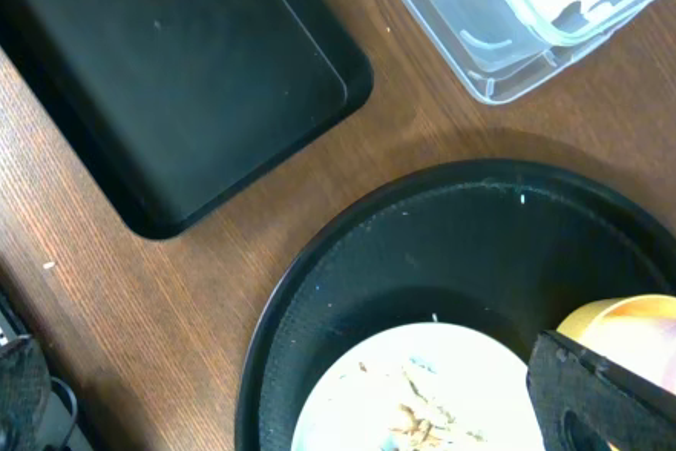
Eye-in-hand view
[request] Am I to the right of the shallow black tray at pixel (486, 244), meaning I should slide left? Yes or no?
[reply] No
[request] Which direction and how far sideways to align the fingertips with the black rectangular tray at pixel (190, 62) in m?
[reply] 0.073 m left
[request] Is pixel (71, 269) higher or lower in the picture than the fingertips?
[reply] Higher
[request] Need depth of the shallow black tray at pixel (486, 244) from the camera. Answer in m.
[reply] 0.365 m
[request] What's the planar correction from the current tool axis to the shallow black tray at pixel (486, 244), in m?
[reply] 0.142 m right, 0.127 m down
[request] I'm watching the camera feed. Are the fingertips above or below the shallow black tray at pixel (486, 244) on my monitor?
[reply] Below
